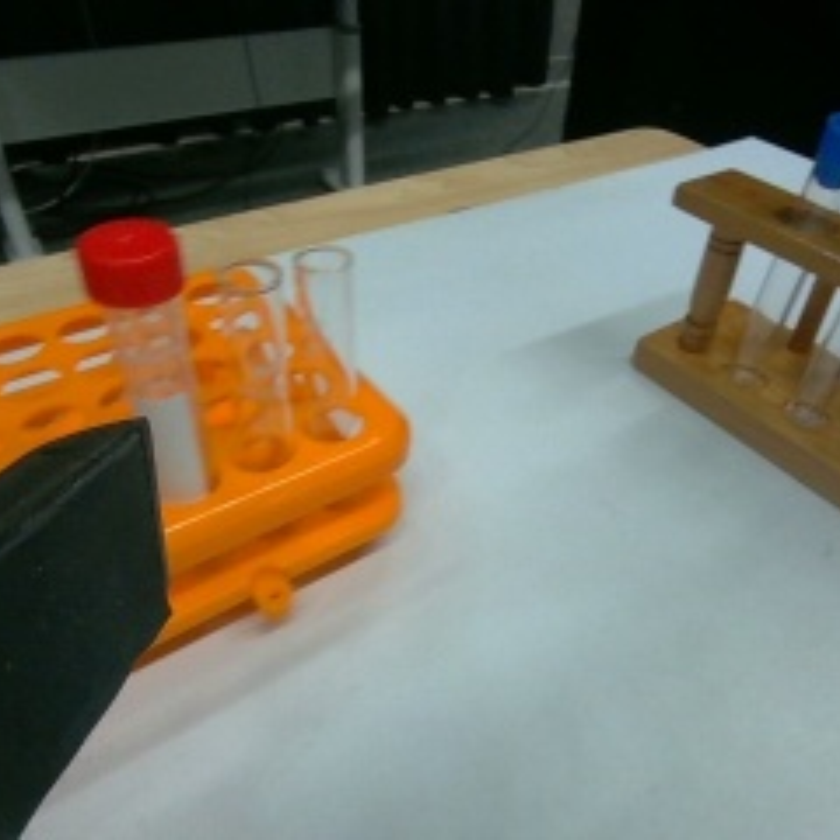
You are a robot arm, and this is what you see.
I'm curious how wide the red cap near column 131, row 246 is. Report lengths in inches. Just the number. 0.7
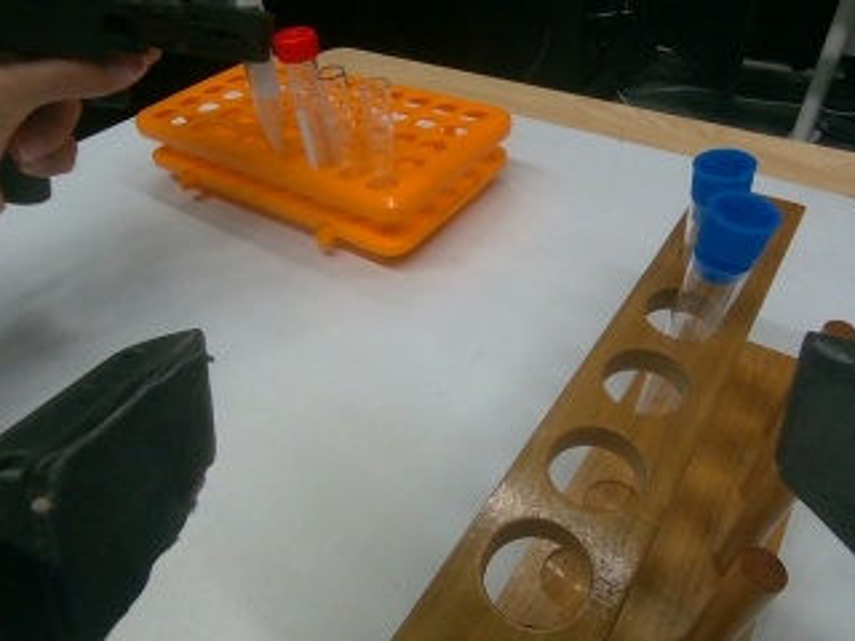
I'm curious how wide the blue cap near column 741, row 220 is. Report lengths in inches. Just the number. 0.6
